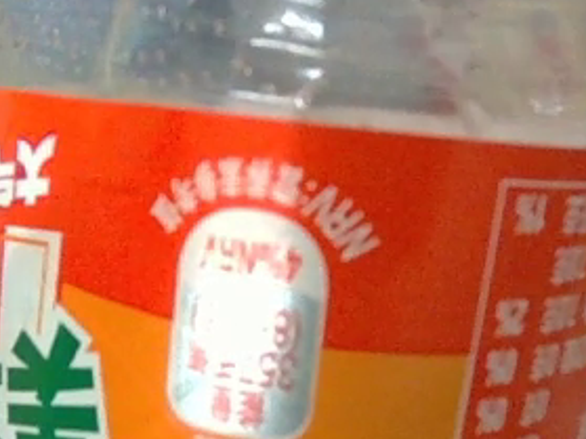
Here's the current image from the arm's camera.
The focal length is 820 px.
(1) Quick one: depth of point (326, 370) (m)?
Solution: 0.048 m.
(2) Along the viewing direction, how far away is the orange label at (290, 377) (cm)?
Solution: 4.8 cm.
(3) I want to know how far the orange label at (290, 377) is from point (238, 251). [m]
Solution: 0.008 m.
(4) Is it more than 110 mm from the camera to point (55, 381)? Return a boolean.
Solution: False
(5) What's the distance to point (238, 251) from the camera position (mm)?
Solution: 47 mm.
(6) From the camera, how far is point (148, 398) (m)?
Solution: 0.049 m.
